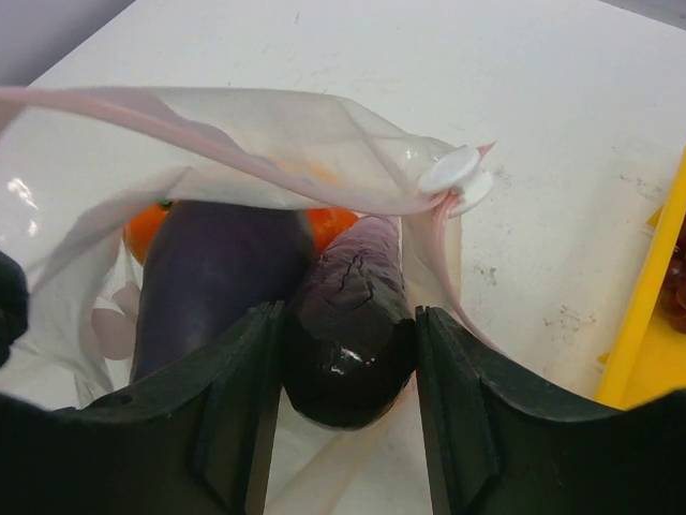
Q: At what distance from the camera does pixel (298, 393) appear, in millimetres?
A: Around 124 millimetres
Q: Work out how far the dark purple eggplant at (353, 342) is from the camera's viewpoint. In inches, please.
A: Around 4.8 inches
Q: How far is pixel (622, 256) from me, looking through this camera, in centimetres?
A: Around 35.6 centimetres
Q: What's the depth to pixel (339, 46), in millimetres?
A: Around 492 millimetres
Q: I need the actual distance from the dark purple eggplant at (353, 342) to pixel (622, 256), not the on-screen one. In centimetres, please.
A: Around 32.0 centimetres
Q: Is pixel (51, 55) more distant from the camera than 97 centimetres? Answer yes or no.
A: No
